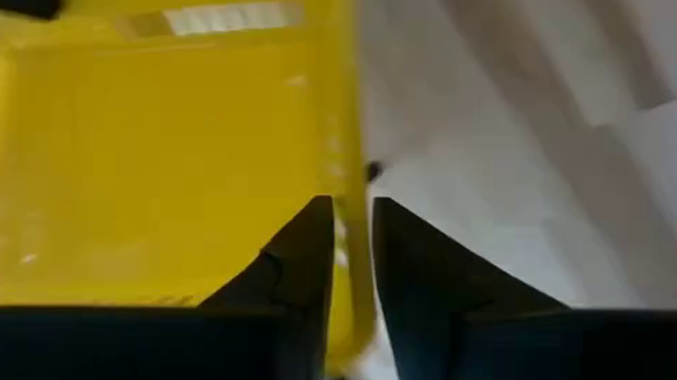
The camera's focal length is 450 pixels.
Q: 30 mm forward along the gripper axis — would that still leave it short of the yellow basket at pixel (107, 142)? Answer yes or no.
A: yes
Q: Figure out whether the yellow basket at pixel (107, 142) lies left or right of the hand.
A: left
